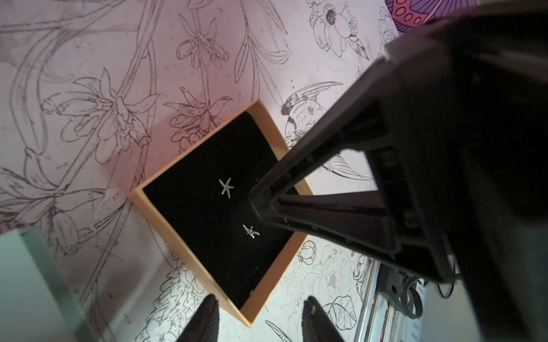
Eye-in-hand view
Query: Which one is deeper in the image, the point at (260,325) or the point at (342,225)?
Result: The point at (260,325)
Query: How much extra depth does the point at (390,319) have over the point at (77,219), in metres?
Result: Roughly 0.160 m
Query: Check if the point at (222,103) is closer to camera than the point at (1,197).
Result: No
